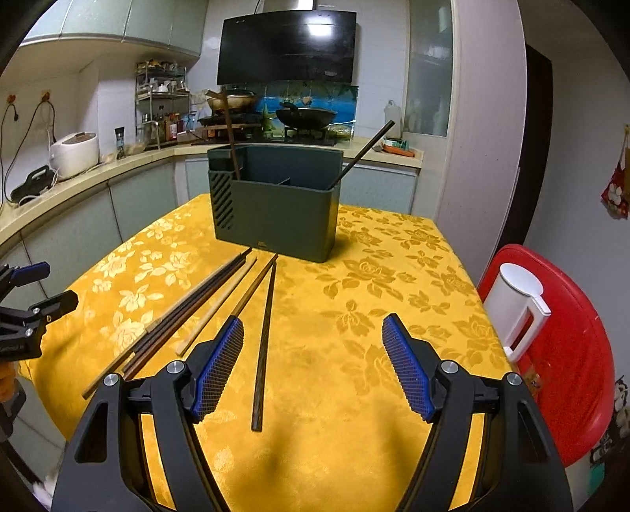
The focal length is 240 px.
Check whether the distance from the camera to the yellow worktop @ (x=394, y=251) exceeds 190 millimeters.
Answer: Yes.
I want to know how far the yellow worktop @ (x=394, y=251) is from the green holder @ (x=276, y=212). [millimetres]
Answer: 218
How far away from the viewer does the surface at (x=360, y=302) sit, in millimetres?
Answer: 300
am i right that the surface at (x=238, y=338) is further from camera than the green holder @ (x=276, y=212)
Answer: No.
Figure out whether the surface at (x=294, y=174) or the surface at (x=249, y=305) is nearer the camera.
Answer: surface at (x=249, y=305)
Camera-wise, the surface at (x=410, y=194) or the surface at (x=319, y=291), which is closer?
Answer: surface at (x=319, y=291)
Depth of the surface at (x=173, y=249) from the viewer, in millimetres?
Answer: 384
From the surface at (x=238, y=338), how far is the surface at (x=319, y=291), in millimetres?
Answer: 211
